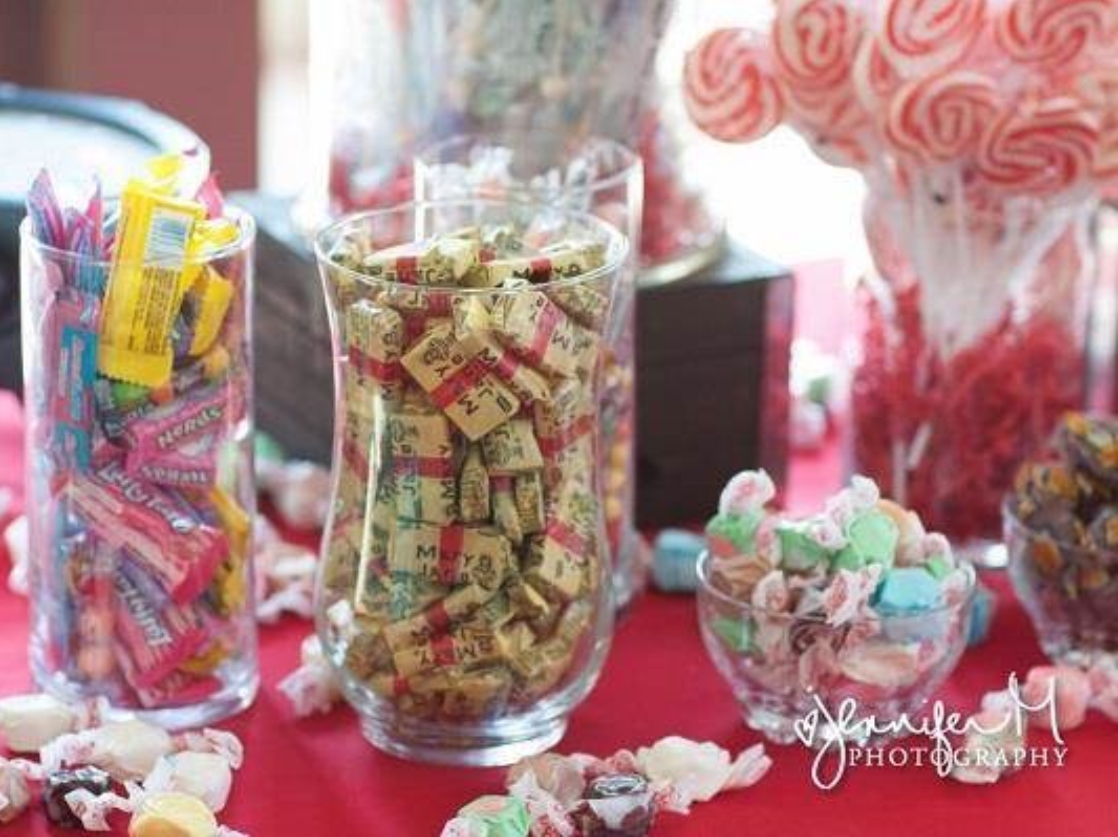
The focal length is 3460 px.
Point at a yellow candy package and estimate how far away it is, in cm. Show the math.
Position in the image: (147, 284)
Edges: (131, 380), (162, 194)
Size in the image = sqrt((162 - 131)^2 + (380 - 194)^2) = 189 px
Actual size ≈ 7.8 cm
Depth = focal length * actual size / size in the image = 3460 * 7.8 / 189 = 142.8 cm
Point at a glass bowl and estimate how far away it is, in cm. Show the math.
Position in the image: (831, 663)
Edges: (712, 659), (955, 666)
Size in the image = sqrt((955 - 712)^2 + (666 - 659)^2) = 243 px
Actual size ≈ 10.3 cm
Depth = focal length * actual size / size in the image = 3460 * 10.3 / 243 = 146.7 cm
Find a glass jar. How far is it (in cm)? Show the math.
Position in the image: (466, 473)
Edges: (462, 762), (475, 200)
Size in the image = sqrt((475 - 462)^2 + (762 - 200)^2) = 562 px
Actual size ≈ 23.3 cm
Depth = focal length * actual size / size in the image = 3460 * 23.3 / 562 = 143.4 cm
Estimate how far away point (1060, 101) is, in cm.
154.4
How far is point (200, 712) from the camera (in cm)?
149.9
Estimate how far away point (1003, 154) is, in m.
1.559
